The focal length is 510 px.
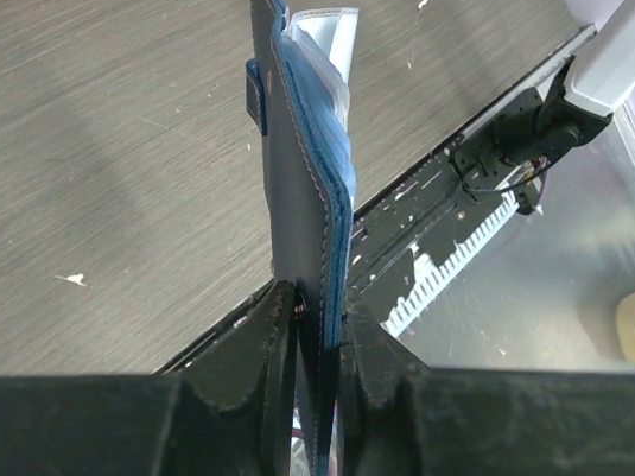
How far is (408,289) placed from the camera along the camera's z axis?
56.3 cm

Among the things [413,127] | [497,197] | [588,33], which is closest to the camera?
[413,127]

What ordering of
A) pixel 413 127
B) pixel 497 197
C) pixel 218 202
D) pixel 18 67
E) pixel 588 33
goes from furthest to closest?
pixel 588 33 → pixel 497 197 → pixel 413 127 → pixel 218 202 → pixel 18 67

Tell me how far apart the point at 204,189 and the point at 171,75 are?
10.4cm

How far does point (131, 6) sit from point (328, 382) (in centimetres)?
42.5

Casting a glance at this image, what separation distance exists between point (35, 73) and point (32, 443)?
0.44 meters

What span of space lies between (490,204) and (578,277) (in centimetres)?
20.2

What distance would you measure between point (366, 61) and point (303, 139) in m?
0.48

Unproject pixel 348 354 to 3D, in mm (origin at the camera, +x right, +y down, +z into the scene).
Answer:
(6, 21, 92)

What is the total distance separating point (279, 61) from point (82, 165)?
0.34m

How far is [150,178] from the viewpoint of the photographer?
434 mm

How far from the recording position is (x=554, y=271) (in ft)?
2.29

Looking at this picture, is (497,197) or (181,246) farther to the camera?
(497,197)

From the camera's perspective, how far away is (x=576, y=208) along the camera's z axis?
735 mm

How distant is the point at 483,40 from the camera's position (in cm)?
66.3

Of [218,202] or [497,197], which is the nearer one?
[218,202]

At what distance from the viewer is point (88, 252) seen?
1.328ft

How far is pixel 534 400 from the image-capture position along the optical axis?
3.3 centimetres

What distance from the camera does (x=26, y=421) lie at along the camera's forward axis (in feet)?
0.11

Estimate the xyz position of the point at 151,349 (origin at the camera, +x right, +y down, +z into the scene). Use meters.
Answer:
(-0.137, 0.092, 0.424)

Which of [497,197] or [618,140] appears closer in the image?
[497,197]

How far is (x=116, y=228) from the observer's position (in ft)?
1.37

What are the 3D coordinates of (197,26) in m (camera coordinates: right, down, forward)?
(-0.109, -0.193, 0.465)
